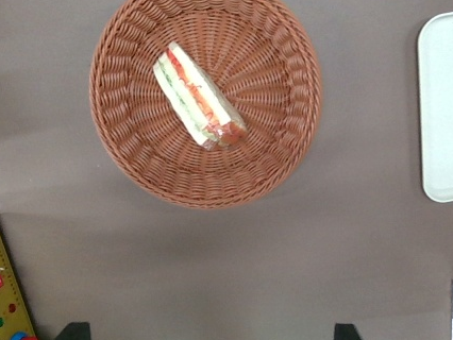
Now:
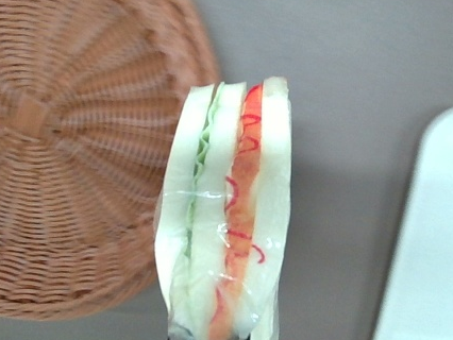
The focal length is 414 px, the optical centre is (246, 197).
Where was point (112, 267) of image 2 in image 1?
[272, 164]
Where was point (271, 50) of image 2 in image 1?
[323, 20]
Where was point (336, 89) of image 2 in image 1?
[363, 30]
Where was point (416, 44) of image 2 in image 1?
out of view
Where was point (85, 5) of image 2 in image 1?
[221, 27]
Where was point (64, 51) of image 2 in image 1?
[215, 55]
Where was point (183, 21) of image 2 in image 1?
[287, 19]
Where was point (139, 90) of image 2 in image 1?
[260, 64]
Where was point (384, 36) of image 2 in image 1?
out of view
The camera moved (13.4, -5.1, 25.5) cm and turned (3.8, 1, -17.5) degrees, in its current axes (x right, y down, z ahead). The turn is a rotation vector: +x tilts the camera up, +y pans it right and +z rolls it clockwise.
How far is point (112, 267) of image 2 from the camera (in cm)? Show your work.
Same point in image 1: (272, 164)
Lens distortion: small
Without the rotation = (272, 164) rotated by (-3.8, -1, 17.5) degrees = (269, 199)
Parallax in x = 269 - 112 = 157 px
Pixels from centre = 269 - 246 = 23 px
Depth = (focal length × move right - pixels from centre × move ahead) / parallax = (414 × 13.4 - 23 × 25.5) / 157 = (5547.6 - 586.5) / 157 = 4961.1 / 157 = 31.6 cm
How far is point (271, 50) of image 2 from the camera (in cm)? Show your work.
Same point in image 1: (323, 20)
Lens distortion: small
Without the rotation = (323, 20) rotated by (-3.8, -1, 17.5) degrees = (358, 81)
Parallax in x = 358 - 271 = 87 px
Pixels from centre = 358 - 246 = 112 px
Depth = (focal length × move right - pixels from centre × move ahead) / parallax = (414 × 13.4 - 112 × 25.5) / 87 = (5547.6 - 2856) / 87 = 2691.6 / 87 = 30.9 cm
